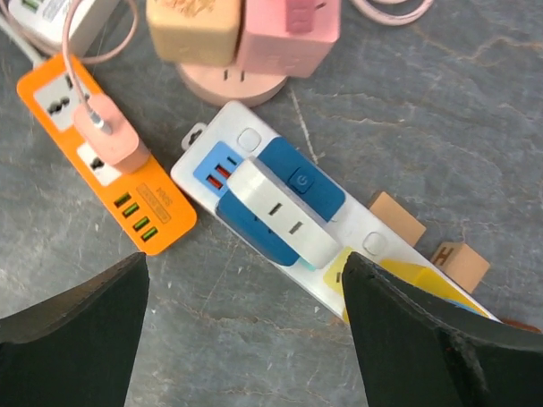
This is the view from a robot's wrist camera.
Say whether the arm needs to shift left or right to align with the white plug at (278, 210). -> right
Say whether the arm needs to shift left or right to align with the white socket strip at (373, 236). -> right
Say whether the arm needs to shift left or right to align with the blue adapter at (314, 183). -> right
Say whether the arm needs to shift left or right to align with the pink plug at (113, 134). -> left
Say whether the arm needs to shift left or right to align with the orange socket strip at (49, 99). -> left
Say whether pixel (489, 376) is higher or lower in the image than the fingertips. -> lower
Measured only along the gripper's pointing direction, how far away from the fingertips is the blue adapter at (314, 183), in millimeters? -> 82 millimeters
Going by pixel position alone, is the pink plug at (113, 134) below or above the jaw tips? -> above
